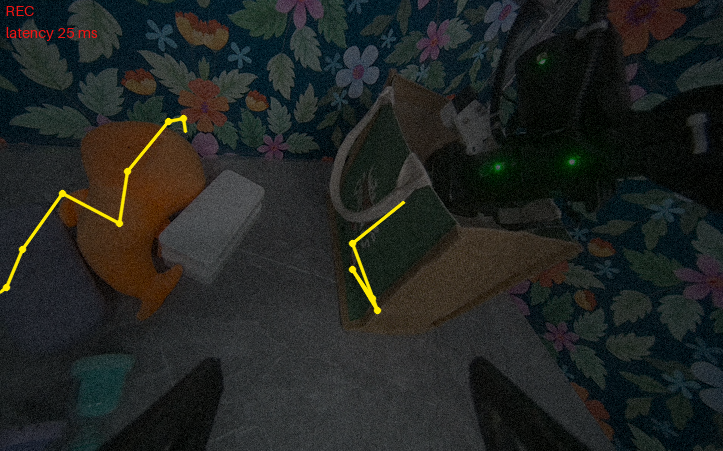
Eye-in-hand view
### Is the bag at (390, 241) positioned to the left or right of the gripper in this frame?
Should be right.

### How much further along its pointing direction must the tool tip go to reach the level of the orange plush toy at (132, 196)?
Around 20.2 cm to go.

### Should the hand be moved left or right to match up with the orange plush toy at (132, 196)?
For the orange plush toy at (132, 196), it's left.

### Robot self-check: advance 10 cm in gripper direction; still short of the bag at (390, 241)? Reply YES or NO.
YES.

